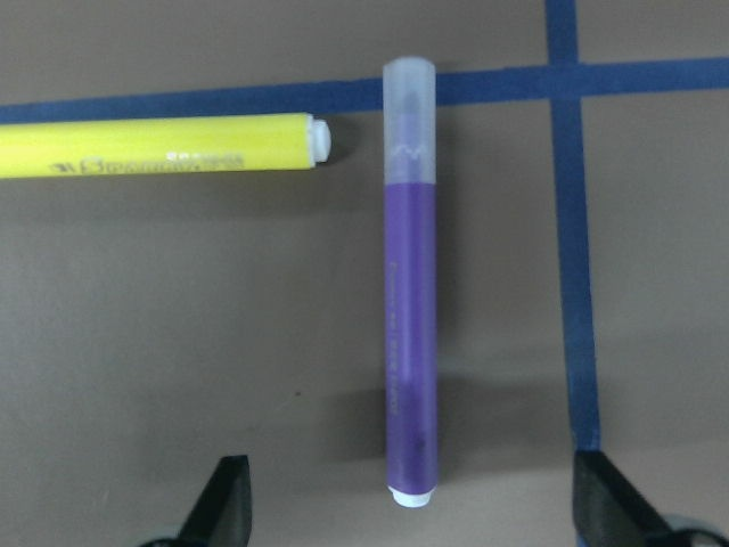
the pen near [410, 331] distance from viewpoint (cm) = 15.7
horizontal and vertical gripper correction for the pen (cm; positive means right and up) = 0.0, 4.1
